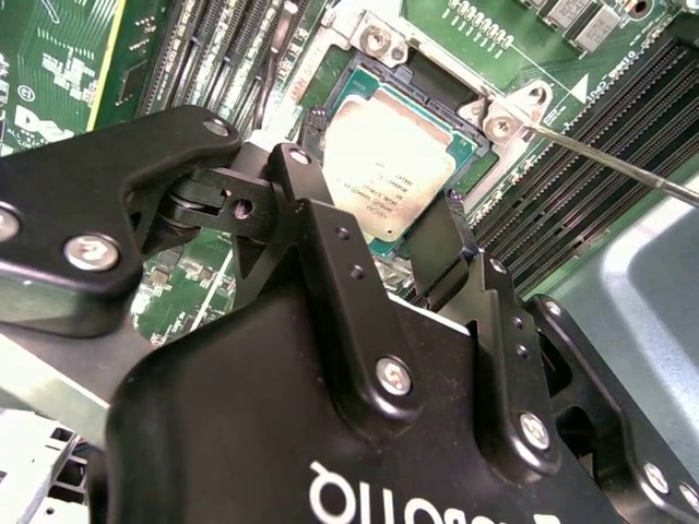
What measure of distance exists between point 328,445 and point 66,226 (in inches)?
1.97

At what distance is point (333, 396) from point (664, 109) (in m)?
0.135

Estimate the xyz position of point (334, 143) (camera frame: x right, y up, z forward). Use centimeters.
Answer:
(-0.4, 3.7, 13.7)

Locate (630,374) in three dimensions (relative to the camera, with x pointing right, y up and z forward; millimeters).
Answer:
(89, -36, 135)

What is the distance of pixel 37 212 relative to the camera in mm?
63

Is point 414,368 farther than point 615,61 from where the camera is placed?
No

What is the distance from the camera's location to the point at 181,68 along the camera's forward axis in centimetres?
12.9

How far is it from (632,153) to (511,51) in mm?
54

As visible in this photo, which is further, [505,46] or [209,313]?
[209,313]

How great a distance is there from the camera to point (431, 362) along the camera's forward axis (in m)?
0.084

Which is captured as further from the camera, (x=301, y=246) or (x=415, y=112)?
(x=415, y=112)

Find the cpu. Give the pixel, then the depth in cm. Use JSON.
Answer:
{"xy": [384, 164], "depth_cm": 14.0}

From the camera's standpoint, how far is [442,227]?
5.62 inches

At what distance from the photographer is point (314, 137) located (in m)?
0.130

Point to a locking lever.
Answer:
[612,164]

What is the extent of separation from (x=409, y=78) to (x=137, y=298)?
0.149 m

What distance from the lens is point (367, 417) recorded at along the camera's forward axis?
6.3 centimetres

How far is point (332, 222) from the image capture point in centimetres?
9.2

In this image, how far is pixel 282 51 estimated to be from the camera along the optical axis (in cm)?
12.7
